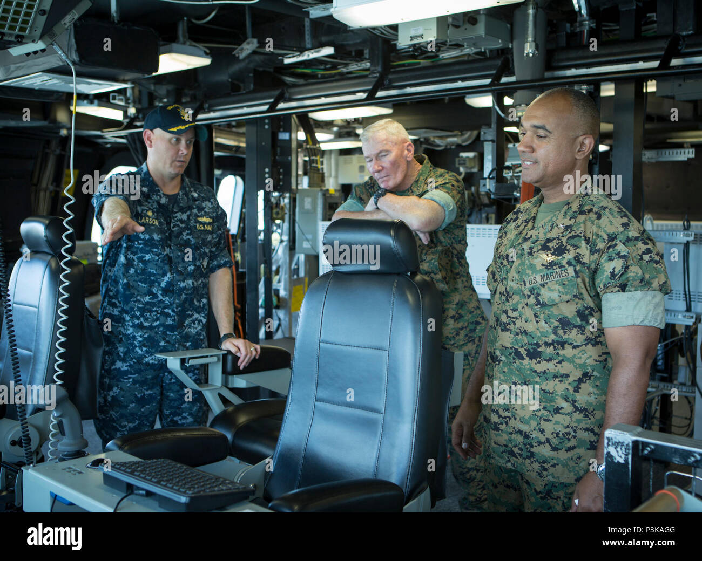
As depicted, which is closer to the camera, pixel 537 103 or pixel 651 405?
pixel 537 103

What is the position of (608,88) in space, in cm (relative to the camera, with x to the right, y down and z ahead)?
(248, -186, 614)

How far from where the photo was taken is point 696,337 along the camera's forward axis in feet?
13.8

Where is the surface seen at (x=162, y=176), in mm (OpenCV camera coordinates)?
(-780, -432, 2631)

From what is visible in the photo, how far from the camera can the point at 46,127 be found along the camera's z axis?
18.4ft

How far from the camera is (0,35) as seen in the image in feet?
7.08

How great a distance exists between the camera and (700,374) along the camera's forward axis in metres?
3.60

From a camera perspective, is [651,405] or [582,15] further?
[651,405]

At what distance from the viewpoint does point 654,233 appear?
4047 millimetres

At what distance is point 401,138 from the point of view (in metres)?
2.39

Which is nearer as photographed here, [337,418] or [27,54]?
[337,418]

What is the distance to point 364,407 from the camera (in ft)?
5.70

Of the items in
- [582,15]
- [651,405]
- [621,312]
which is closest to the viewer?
[621,312]

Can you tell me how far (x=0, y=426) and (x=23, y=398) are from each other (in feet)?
1.10

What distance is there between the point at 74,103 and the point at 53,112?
376 centimetres

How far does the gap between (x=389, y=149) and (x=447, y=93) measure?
4.91 feet

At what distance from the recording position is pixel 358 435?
68.3 inches

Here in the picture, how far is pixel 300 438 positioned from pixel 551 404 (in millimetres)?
712

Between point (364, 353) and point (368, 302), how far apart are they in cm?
14

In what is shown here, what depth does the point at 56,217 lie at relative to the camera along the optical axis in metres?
2.70

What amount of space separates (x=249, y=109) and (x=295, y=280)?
241 cm

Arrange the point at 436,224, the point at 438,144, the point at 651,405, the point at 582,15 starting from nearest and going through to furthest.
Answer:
the point at 436,224 < the point at 582,15 < the point at 651,405 < the point at 438,144

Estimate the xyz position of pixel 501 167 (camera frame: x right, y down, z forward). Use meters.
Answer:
(0.92, -0.69, 3.88)
